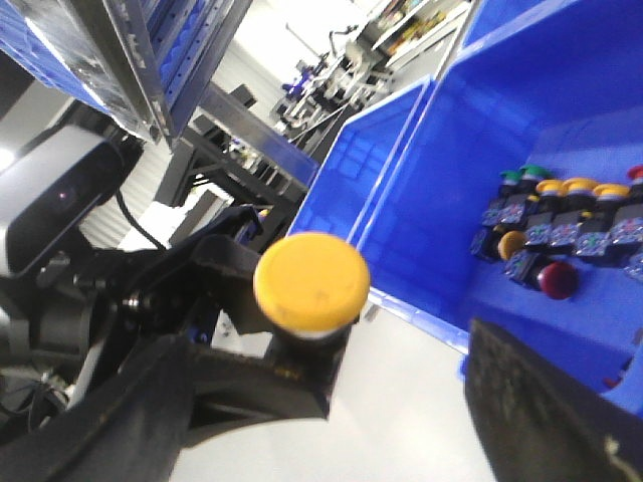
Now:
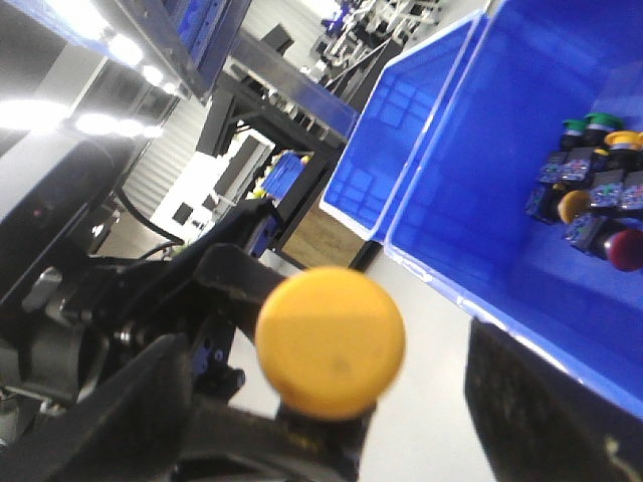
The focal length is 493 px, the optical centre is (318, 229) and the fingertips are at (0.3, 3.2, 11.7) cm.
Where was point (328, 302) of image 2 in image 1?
[310, 251]
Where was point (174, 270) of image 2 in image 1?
[173, 254]
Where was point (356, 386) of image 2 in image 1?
[334, 307]
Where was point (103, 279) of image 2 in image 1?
[112, 258]
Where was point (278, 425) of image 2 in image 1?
[267, 361]
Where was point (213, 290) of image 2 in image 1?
[207, 270]
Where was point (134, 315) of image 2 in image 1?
[140, 286]
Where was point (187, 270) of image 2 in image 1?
[184, 255]
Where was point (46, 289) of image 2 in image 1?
[56, 270]
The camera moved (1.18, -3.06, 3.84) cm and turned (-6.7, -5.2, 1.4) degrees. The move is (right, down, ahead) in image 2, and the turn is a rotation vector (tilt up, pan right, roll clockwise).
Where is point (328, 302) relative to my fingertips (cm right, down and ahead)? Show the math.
Match in image 1: (310, 251)
Lens distortion: small
With the camera's turn undone = (310, 251) rotated by (6.7, 5.2, -1.4) degrees = (355, 193)
Shift in y = 193 - 302 = -109 px
Pixels from centre = 193 - 229 = -36 px
Depth = (focal length × move down - pixels from centre × move ahead) / shift = (493 × (-3.06) - (-36) × 3.84) / (-109) = (-1508.58 - (-138.24)) / (-109) = -1370.34 / (-109) = 12.6 cm
Right of the camera = (x - centre x) × depth / focal length = (328 - 318) × 12.6 / 493 = 0.3 cm
Down from the camera = (y - centre y) × depth / focal length = (302 - 229) × 12.6 / 493 = 1.9 cm
Offset = (right, down, depth) - fingertips = (0.3, 1.9, 12.6) - (0.3, 3.2, 11.7) = (0.0, -1.3, 0.9) cm
Would closing now pinch that exact spot? maybe
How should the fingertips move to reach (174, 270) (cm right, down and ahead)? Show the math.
Match in image 1: (173, 254)
Lens distortion: small
With the camera's turn undone = (173, 254) rotated by (6.7, 5.2, -1.4) degrees = (220, 199)
Shift in y = 199 - 270 = -71 px
Pixels from centre = 199 - 229 = -30 px
Depth = (focal length × move down - pixels from centre × move ahead) / shift = (493 × (-3.06) - (-30) × 3.84) / (-71) = (-1508.58 - (-115.2)) / (-71) = -1393.38 / (-71) = 19.6 cm
Right of the camera = (x - centre x) × depth / focal length = (174 - 318) × 19.6 / 493 = -5.7 cm
Down from the camera = (y - centre y) × depth / focal length = (270 - 229) × 19.6 / 493 = 1.6 cm
Offset = (right, down, depth) - fingertips = (-5.7, 1.6, 19.6) - (0.3, 3.2, 11.7) = (-6.0, -1.6, 7.9) cm
Would closing now pinch that exact spot? no
